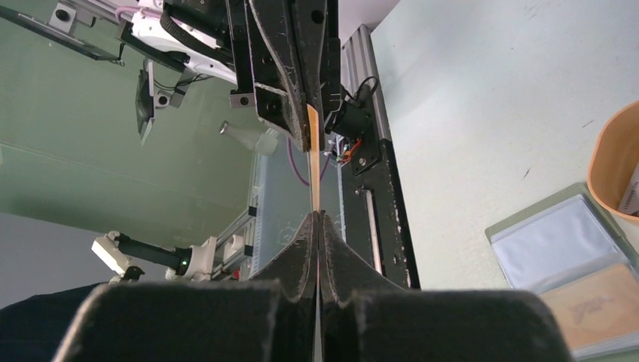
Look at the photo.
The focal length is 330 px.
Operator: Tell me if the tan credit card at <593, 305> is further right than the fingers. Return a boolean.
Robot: true
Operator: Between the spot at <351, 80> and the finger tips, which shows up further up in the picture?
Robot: the spot at <351, 80>
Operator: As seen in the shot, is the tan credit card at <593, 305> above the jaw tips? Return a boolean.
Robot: false
